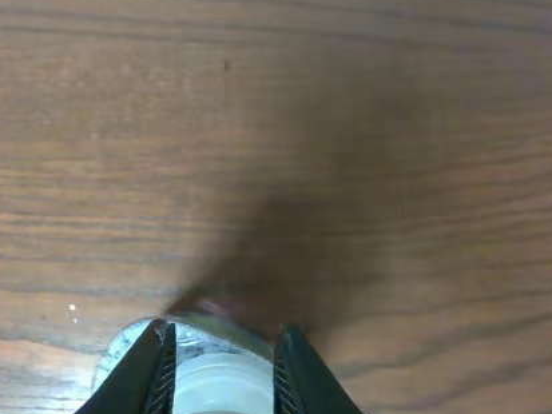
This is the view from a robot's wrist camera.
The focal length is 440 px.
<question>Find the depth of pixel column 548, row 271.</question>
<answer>~23.3 cm</answer>
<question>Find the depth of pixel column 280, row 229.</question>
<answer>~23.0 cm</answer>
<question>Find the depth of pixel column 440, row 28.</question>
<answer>~24.7 cm</answer>
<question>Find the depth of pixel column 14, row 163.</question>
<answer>~22.7 cm</answer>
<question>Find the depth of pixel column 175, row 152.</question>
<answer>~23.2 cm</answer>
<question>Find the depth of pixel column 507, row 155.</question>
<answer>~24.0 cm</answer>
